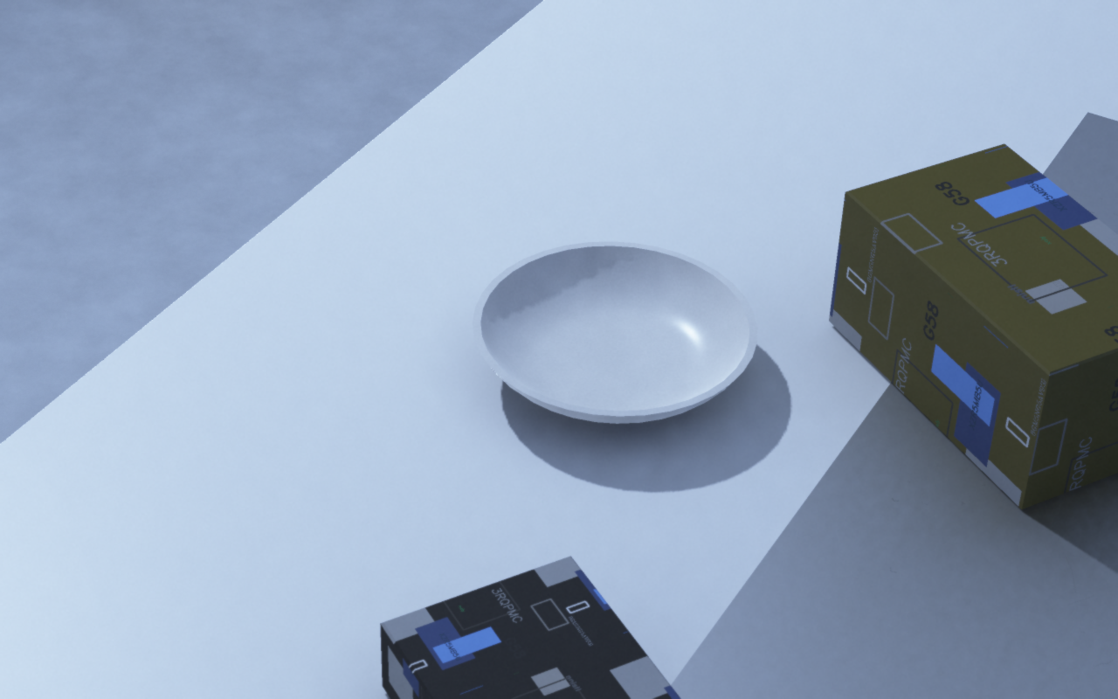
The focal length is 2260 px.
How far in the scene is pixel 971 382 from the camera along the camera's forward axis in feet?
2.589

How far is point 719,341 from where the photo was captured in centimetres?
84.1

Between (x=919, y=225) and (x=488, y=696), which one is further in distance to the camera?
(x=919, y=225)

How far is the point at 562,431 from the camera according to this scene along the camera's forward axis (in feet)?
2.668

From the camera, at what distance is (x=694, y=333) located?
0.850m

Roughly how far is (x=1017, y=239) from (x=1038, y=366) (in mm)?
72

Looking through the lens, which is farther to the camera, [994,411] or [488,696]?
[994,411]

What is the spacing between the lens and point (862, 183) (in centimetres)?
94.4

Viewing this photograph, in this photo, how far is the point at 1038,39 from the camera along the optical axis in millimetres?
1041

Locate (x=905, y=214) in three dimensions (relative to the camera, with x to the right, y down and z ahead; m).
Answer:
(0.125, -0.049, 0.817)

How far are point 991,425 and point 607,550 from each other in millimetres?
142

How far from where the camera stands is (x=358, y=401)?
82.3cm

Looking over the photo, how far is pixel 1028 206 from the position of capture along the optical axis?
2.699 ft

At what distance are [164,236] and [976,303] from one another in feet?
4.712

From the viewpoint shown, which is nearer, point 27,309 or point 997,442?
point 997,442

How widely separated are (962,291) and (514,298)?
172 millimetres

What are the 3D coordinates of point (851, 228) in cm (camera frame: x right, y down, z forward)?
(10.8, -4.5, 83.2)

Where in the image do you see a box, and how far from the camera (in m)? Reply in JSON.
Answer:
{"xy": [990, 315], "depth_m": 0.770}
